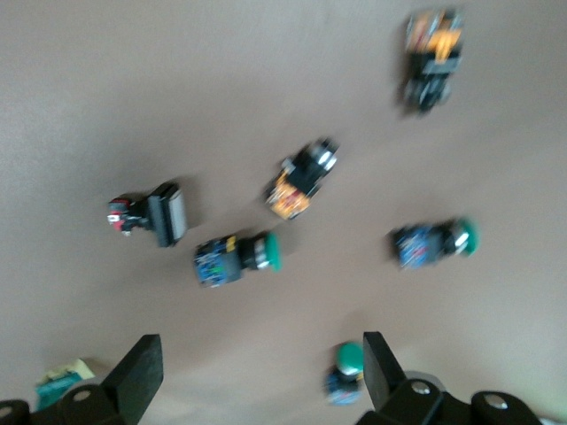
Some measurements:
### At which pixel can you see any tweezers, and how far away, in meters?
Not found.

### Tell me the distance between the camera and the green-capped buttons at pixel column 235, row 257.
0.317 meters.

